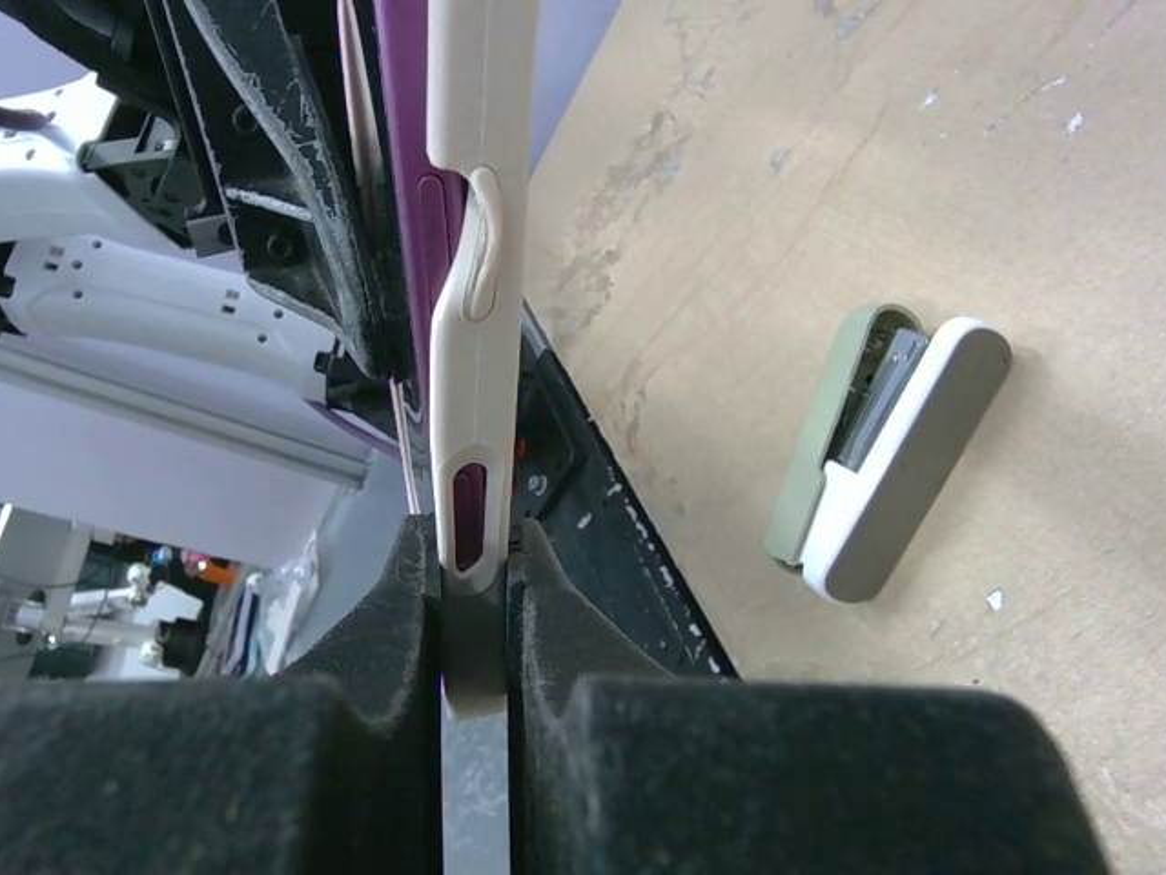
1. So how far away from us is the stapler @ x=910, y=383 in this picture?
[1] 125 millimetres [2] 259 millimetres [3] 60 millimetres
2
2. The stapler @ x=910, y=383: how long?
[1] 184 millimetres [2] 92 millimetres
2
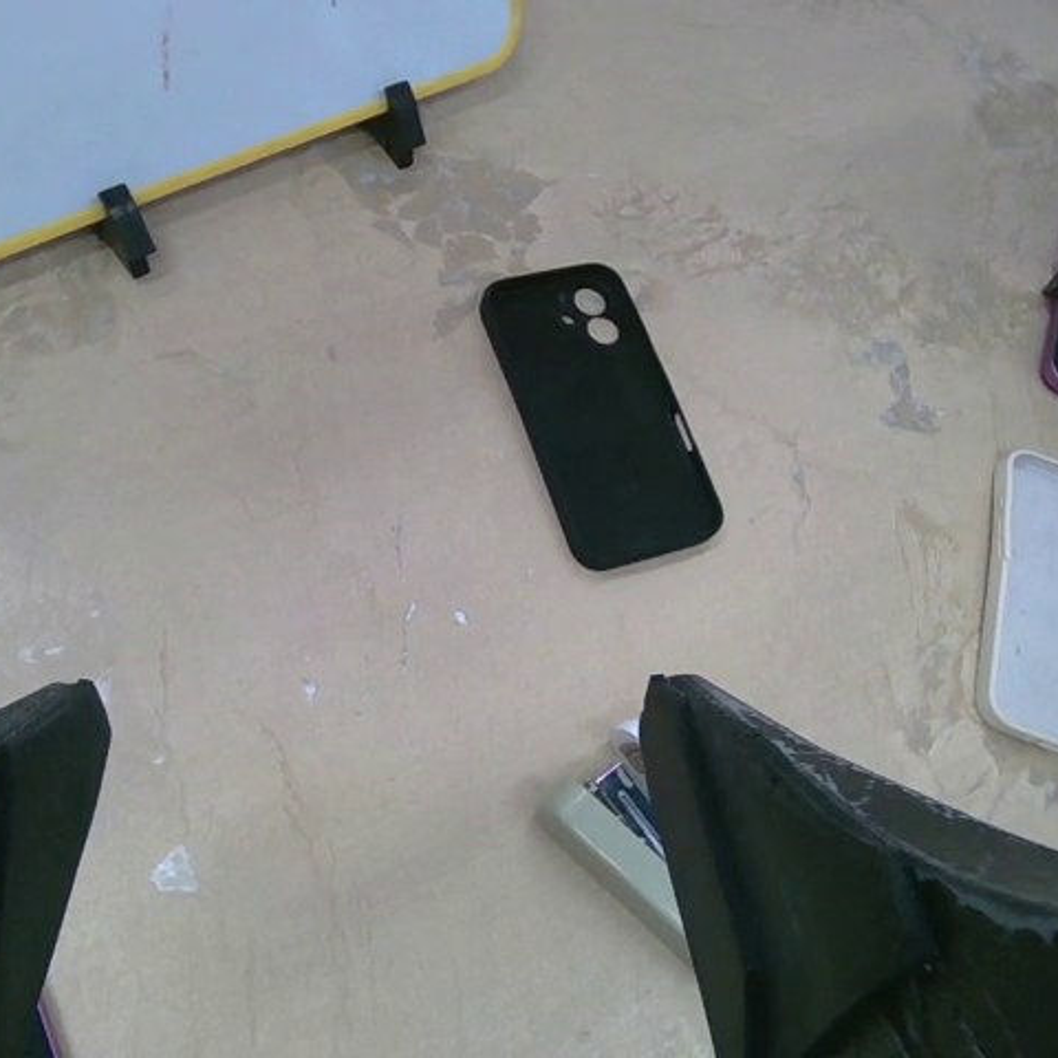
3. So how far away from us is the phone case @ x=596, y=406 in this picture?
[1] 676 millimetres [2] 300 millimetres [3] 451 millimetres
3
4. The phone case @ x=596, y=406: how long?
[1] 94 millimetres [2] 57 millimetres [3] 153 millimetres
3
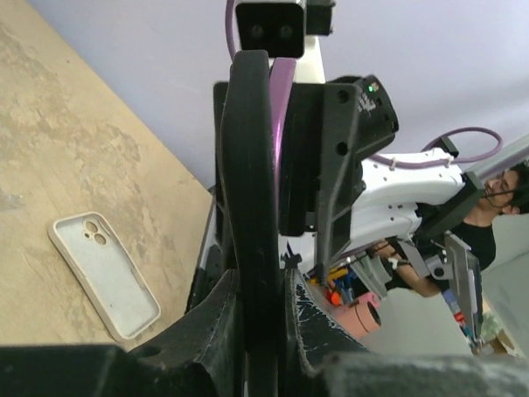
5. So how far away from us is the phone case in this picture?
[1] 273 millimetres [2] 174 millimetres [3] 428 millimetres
3
